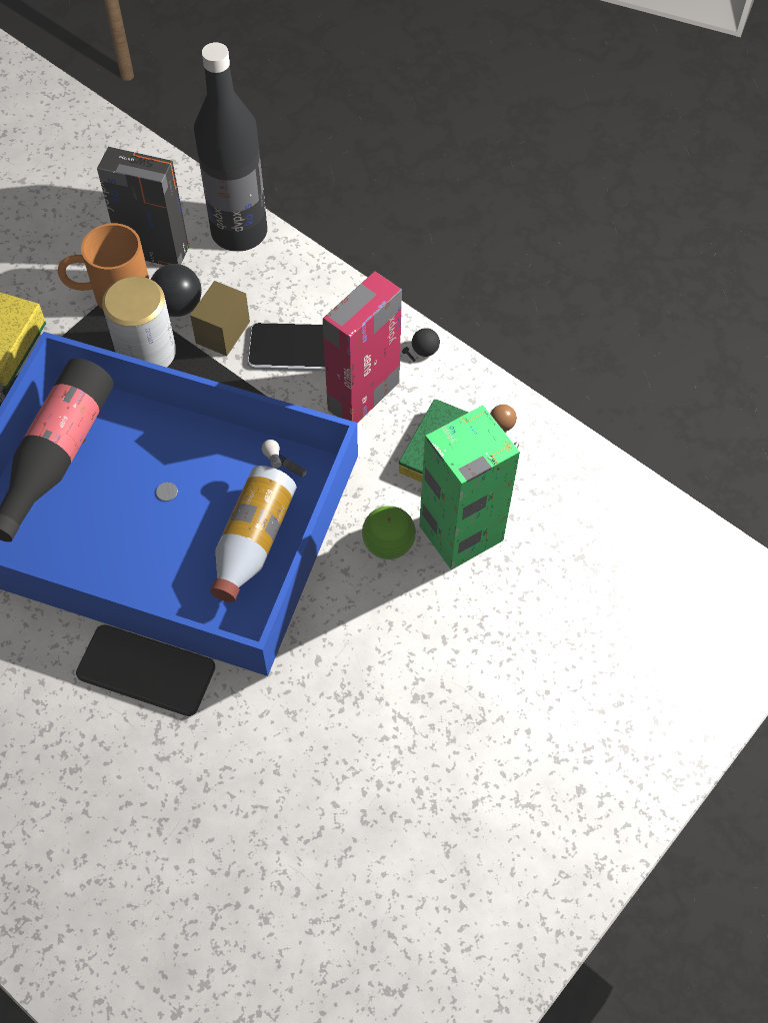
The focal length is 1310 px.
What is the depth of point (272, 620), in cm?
139.1
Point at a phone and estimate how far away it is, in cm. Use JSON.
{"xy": [146, 669], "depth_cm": 143.5}
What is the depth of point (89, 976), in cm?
128.8
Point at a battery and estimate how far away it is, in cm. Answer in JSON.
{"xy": [292, 467], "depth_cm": 155.5}
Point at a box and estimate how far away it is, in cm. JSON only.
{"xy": [363, 348], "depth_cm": 148.1}
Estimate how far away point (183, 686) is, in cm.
142.6
